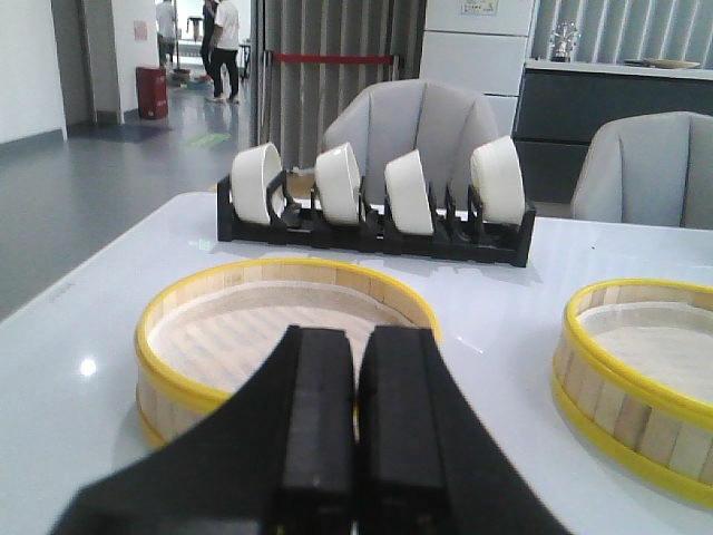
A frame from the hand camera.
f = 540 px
Does point x=672, y=333 lie farther from the camera than point x=418, y=133? Yes or no?
no
Do you think point x=451, y=392 or point x=662, y=464 is closer to the camera?
point x=451, y=392
Is point x=29, y=441 less than 90 centimetres from the camera? Yes or no?
yes
What's the range from the camera to point x=380, y=152?
approximately 156.8 centimetres
